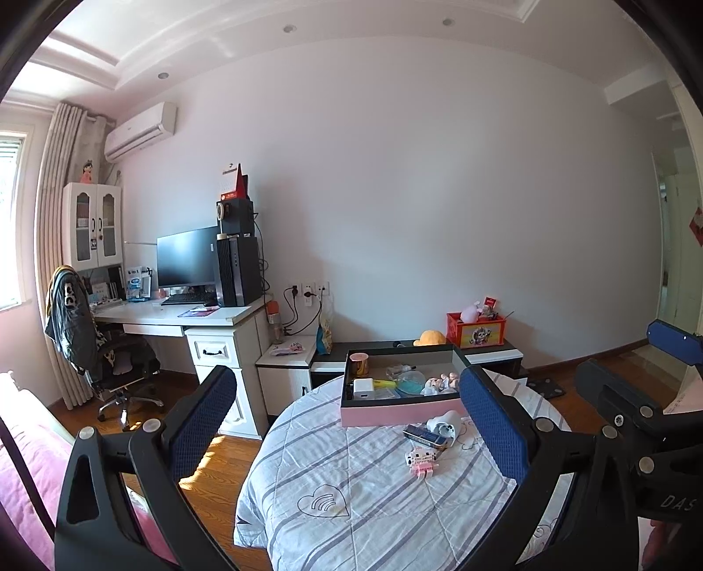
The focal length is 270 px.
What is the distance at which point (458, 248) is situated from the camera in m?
1.55

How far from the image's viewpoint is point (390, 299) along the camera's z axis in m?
1.63

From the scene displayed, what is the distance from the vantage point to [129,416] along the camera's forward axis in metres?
1.30

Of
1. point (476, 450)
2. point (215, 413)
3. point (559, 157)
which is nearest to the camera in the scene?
point (215, 413)

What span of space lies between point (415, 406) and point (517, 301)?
5.037 feet

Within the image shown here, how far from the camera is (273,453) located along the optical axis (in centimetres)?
37.4

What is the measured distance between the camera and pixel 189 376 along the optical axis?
1.88 m

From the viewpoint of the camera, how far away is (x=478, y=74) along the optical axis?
4.344 feet

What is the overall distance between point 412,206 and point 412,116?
2.037ft

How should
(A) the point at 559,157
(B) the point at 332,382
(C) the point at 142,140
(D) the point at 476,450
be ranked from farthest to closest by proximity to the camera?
(C) the point at 142,140 → (A) the point at 559,157 → (B) the point at 332,382 → (D) the point at 476,450

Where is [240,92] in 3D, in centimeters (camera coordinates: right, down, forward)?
(-76.9, -144.0, 148.0)

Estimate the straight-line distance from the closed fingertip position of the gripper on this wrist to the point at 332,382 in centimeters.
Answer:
51.8

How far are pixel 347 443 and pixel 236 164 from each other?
58.22 inches

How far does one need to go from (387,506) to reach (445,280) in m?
1.47

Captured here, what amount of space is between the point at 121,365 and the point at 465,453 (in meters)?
1.80

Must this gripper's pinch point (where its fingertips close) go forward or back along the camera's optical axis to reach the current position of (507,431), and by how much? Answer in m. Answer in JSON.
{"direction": "back", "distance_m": 0.065}

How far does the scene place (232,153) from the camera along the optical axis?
1560 mm

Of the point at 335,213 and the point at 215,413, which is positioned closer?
the point at 215,413

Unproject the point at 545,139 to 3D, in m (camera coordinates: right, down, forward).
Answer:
(1.474, -1.111, 1.361)

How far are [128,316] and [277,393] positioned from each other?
105.6cm

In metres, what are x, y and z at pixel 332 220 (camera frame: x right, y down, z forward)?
(-0.078, -0.411, 1.581)

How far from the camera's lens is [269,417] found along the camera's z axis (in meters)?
1.43

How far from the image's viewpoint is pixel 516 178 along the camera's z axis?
1.44 m

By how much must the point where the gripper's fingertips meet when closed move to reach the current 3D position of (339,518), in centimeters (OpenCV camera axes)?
(-0.7, 25.2, 11.9)

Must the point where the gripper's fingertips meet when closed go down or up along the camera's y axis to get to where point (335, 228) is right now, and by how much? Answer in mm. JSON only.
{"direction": "up", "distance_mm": 398}

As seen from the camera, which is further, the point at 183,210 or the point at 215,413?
the point at 183,210

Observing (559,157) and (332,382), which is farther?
(559,157)
